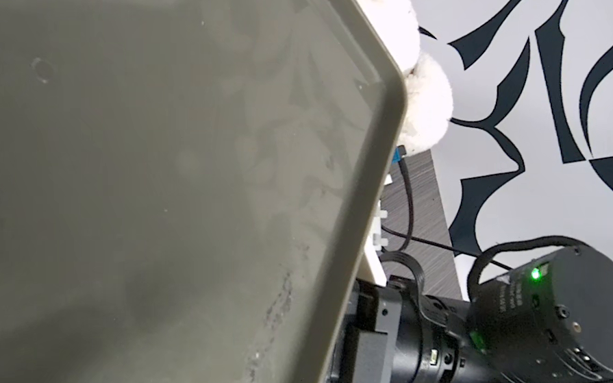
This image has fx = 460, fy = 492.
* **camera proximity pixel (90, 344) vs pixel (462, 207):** Pixel (90, 344).
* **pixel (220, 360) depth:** 124mm.
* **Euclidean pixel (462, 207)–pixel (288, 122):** 668mm.
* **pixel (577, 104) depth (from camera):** 654mm.
